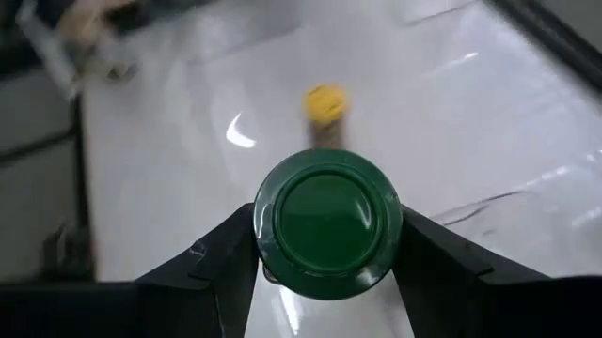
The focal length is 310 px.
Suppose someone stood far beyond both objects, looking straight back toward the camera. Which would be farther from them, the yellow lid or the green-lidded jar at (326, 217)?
the green-lidded jar
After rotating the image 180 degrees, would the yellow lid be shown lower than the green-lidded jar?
yes
